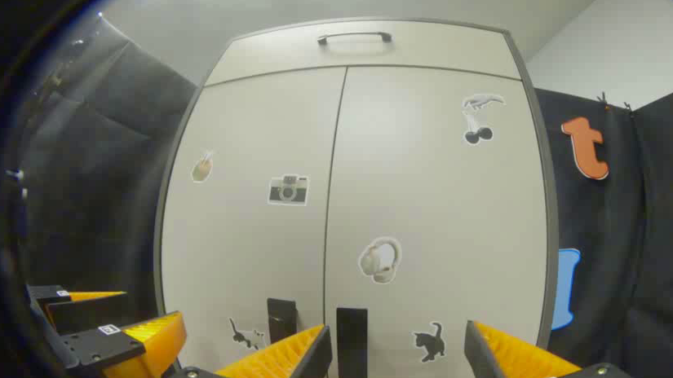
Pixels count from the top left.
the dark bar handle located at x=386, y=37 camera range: 37.2 cm
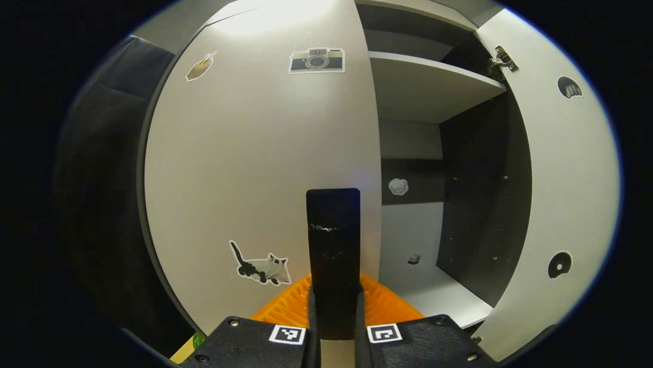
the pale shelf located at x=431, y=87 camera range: 23.8 cm
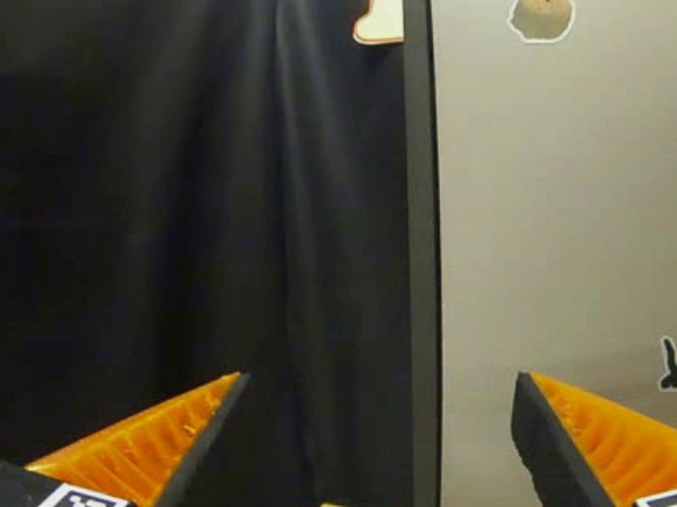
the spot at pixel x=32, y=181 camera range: 57.0 cm
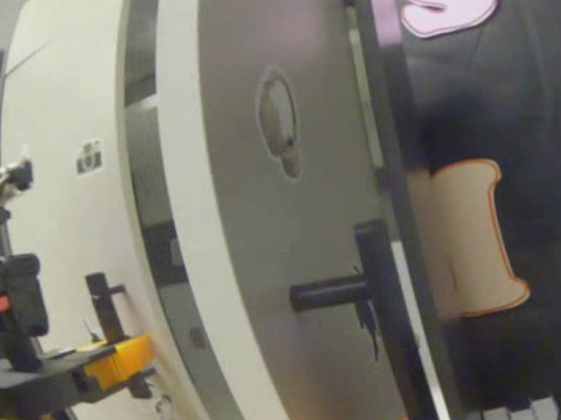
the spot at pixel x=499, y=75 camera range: 61.6 cm
